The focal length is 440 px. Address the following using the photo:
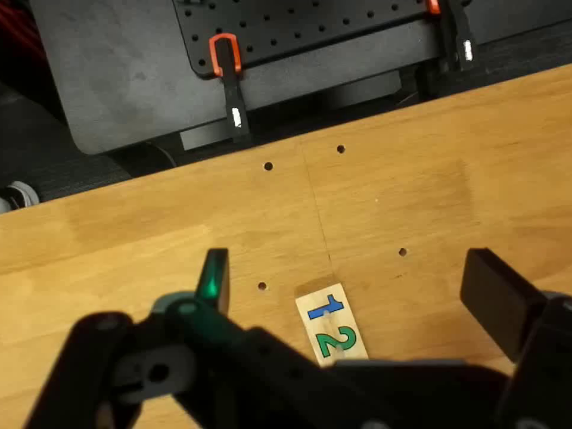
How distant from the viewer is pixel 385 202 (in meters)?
0.48

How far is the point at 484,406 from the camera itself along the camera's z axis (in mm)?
85

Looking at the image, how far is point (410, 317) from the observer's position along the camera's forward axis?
1.620ft

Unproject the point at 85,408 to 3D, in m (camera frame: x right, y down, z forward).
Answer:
(-0.037, 0.035, 0.079)

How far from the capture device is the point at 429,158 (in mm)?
481

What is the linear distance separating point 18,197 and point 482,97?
3.879ft

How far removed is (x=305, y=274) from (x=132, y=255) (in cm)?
19.5

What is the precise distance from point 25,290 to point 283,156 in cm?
32.9

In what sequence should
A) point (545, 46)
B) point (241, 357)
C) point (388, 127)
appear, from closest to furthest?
point (241, 357) < point (388, 127) < point (545, 46)

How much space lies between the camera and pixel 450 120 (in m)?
0.48

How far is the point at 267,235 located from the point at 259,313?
9.0 cm

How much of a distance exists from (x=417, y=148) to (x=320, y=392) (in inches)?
17.28

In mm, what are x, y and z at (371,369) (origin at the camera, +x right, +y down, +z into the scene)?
(18, 33, 95)

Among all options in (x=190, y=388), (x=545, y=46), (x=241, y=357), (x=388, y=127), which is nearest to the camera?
(x=241, y=357)

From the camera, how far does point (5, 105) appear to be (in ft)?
4.16

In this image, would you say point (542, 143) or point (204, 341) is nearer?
point (204, 341)

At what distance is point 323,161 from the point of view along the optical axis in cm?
48.0

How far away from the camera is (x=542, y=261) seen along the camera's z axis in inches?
19.31

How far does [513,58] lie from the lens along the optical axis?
1294 mm

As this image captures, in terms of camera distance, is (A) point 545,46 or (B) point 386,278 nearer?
(B) point 386,278

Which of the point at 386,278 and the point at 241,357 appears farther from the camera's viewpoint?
the point at 386,278

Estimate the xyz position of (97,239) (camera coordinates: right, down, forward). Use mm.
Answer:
(-211, 28, 483)

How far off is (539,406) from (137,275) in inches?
18.29
